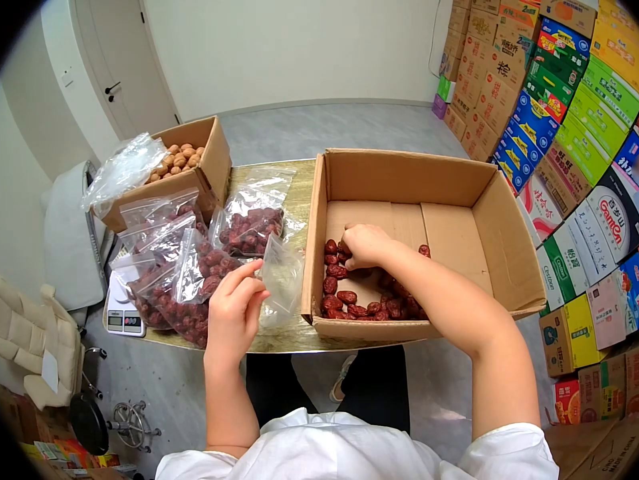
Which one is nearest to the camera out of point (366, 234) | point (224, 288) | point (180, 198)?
point (224, 288)

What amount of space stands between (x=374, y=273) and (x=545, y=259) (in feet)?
4.407

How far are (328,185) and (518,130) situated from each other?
1576mm

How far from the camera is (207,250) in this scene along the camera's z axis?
0.429 m

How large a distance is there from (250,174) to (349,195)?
0.311 metres

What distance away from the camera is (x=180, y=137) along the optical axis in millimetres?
592

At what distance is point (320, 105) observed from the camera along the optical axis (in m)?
2.344

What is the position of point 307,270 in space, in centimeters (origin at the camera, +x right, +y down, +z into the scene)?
(-1.8, 4.4, 35.0)

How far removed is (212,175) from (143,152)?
0.893ft

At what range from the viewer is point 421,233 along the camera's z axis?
0.546 m

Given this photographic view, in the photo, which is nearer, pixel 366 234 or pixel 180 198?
pixel 366 234

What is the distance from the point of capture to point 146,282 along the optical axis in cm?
39.1

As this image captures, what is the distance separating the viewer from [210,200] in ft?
1.758

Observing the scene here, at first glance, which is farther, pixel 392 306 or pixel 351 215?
pixel 351 215

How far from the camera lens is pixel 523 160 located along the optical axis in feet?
3.727

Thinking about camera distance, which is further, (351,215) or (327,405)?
(327,405)

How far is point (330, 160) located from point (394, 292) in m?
0.294

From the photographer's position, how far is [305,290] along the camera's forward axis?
336 mm

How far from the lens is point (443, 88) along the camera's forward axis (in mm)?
1900

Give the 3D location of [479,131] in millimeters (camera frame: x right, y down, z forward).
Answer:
(1305, -904, 1572)

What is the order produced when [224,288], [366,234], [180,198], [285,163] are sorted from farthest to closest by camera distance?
[285,163]
[180,198]
[366,234]
[224,288]

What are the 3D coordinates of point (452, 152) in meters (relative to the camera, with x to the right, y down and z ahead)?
(1.153, -0.769, 1.816)

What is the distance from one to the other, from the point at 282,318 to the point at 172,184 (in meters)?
0.360
